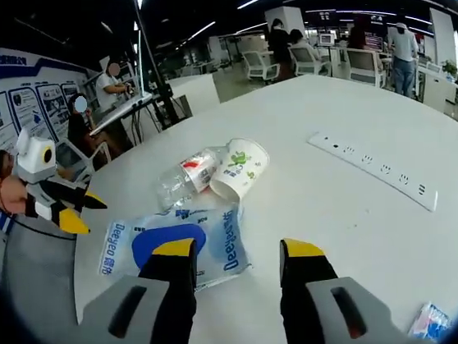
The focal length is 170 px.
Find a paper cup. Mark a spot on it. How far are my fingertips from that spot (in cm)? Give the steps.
Where the fingertips would meet: pixel (248, 233), depth ≈ 12.8 cm
Paper cup: pixel (246, 159), depth ≈ 24.5 cm
Forward = object depth − fingertip depth = 24.5 − 12.8 = 11.7 cm
Right of the fingertips ≈ 0.7 cm
Down from the fingertips ≈ -6.0 cm
Straight-line distance = √(forward² + right² + down²) = √(11.7² + 0.7² + (-6.0)²) = 13.2 cm
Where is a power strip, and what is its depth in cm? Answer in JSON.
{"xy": [355, 160], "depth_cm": 25.3}
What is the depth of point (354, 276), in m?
0.121
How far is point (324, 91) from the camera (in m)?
0.564
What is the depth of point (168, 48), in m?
3.965
